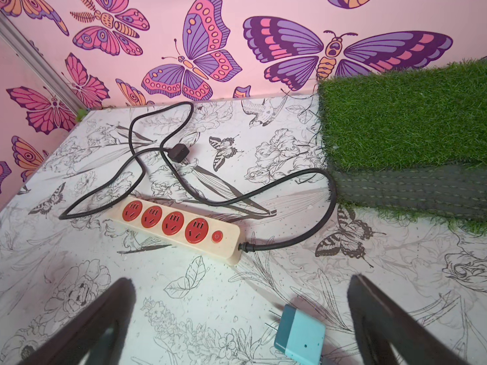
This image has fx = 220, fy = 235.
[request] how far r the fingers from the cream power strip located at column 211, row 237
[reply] 23.0 cm
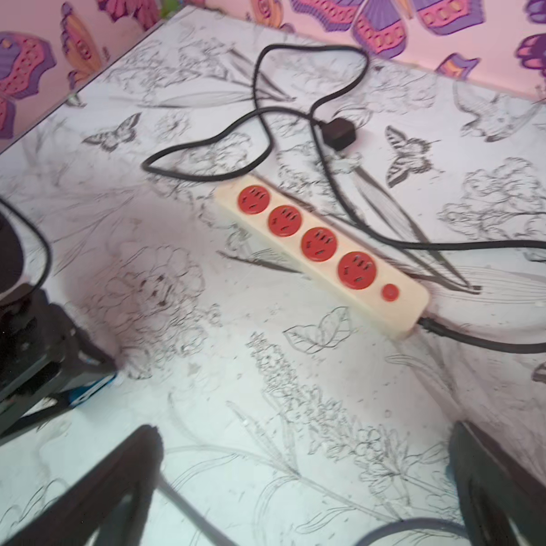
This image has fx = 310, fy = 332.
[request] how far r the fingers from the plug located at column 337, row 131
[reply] 33.1 cm
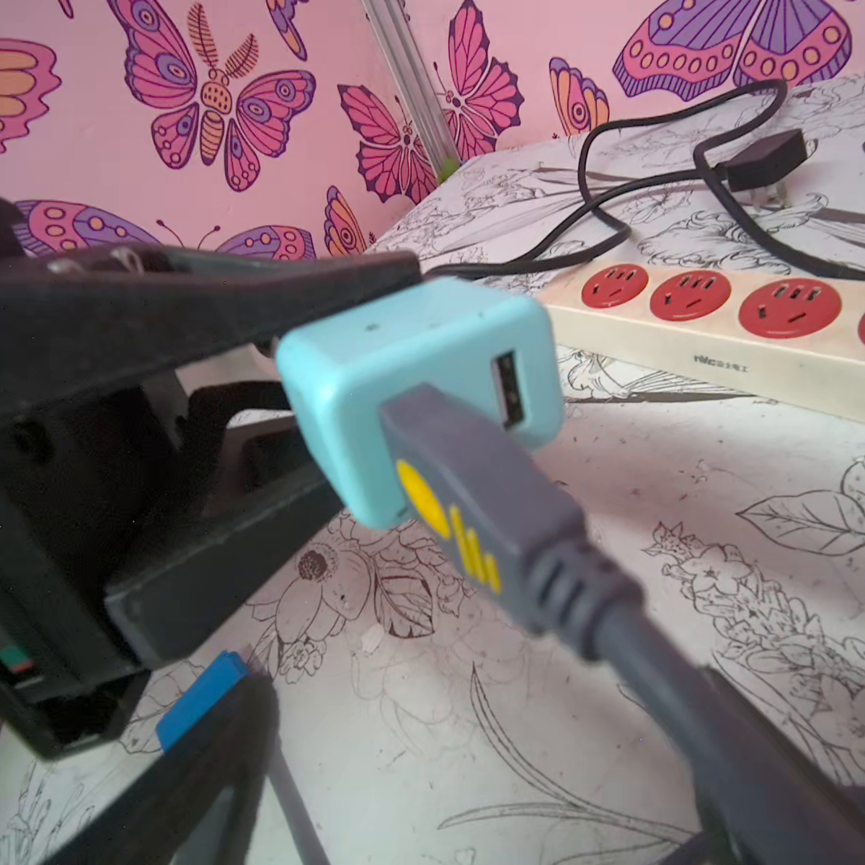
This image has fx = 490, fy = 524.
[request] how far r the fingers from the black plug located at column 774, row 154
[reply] 32.2 cm
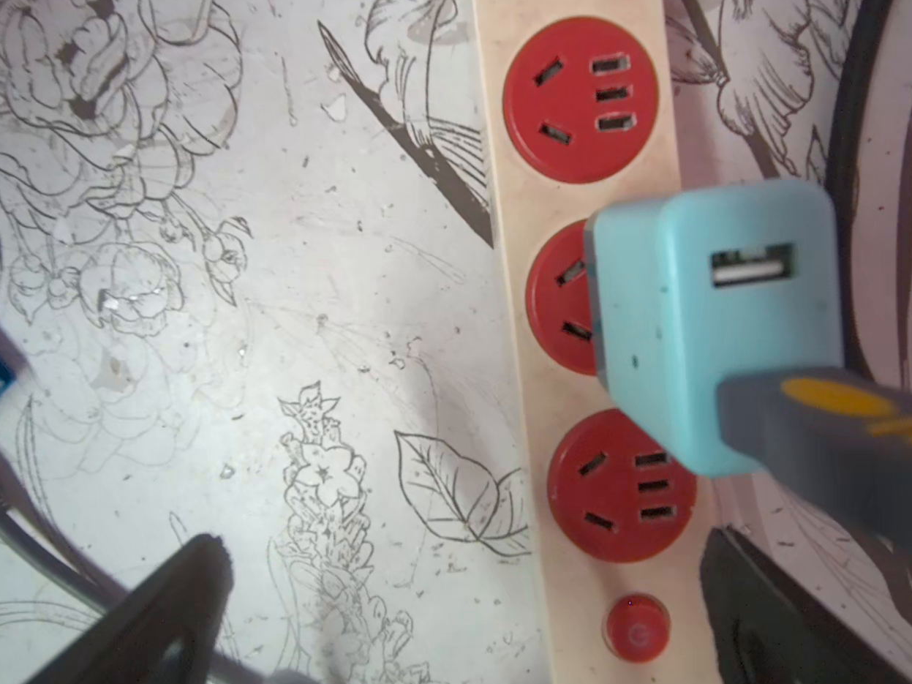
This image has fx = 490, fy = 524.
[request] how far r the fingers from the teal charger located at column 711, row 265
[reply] 6.8 cm
